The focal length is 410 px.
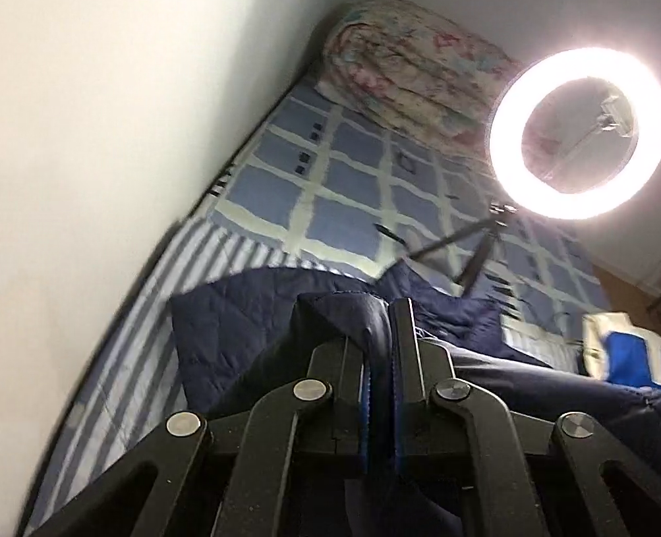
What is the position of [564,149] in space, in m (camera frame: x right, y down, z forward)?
(0.311, -0.152, 0.460)

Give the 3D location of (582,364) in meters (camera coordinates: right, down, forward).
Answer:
(0.476, 0.205, 0.665)

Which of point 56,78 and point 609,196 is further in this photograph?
point 609,196

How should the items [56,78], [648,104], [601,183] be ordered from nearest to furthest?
[56,78] < [648,104] < [601,183]

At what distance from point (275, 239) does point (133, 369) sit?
300mm

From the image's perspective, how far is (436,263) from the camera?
73.1 centimetres

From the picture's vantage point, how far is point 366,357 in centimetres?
9.6

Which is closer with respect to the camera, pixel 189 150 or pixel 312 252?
pixel 189 150

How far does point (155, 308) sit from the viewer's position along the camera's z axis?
1.416 feet

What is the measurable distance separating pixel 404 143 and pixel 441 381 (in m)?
1.027

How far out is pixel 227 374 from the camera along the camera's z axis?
0.404m

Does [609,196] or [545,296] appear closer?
[609,196]

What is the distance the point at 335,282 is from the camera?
54.1cm

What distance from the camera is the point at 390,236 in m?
0.725

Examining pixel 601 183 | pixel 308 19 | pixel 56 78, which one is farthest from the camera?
pixel 308 19

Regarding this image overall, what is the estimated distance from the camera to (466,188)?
1010 millimetres

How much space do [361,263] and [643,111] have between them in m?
0.476

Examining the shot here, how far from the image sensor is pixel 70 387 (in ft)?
1.079

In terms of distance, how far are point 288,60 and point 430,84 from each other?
388mm

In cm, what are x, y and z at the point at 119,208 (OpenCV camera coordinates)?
(-18.6, -4.6, 31.9)

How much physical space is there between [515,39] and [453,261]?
1025mm

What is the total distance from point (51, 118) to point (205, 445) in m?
0.190

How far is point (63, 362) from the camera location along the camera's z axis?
0.301 meters
